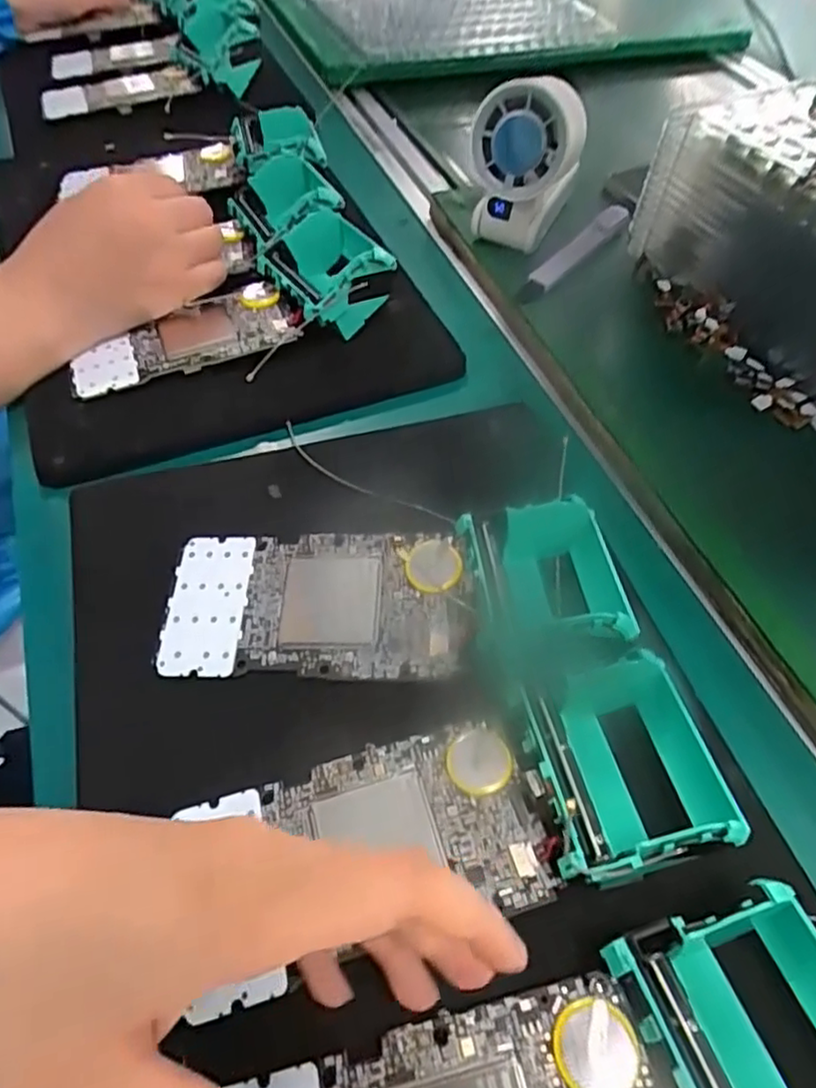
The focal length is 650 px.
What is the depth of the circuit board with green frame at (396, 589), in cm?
27.1
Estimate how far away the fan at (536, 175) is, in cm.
42.2
